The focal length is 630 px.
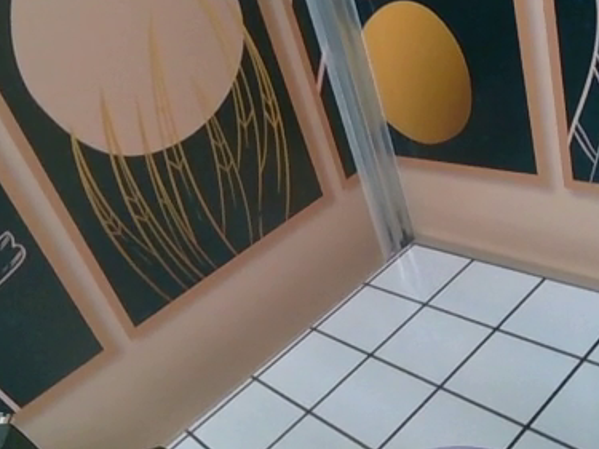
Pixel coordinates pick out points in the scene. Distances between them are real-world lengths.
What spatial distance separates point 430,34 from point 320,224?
11.04 inches

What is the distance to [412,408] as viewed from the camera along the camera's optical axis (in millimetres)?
628

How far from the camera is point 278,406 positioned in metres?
0.691

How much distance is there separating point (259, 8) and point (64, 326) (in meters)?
0.422

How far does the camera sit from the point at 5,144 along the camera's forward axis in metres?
0.600

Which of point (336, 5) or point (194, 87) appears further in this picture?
point (336, 5)

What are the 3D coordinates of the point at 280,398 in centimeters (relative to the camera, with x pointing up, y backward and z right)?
(-19.7, -70.1, -2.2)

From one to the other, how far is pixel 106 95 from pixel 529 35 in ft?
1.407

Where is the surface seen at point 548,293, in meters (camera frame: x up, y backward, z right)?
(-0.078, -0.712, 0.280)

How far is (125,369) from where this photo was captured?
2.345 ft

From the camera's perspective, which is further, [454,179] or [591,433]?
[454,179]

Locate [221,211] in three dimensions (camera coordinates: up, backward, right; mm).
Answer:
(15, -765, -95)

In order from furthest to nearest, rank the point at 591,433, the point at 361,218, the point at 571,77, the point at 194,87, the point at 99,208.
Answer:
the point at 361,218 → the point at 194,87 → the point at 99,208 → the point at 571,77 → the point at 591,433

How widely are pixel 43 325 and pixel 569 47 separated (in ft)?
1.941

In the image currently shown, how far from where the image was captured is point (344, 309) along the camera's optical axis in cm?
81.1

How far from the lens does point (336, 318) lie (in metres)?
0.795

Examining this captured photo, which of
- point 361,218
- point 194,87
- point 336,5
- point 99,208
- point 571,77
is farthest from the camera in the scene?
point 361,218

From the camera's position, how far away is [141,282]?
712 mm

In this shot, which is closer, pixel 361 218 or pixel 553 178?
pixel 553 178

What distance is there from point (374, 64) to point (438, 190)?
0.185 metres

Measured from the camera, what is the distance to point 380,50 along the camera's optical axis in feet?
2.624

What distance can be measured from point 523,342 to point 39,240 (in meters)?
0.511

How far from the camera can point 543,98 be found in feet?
2.177
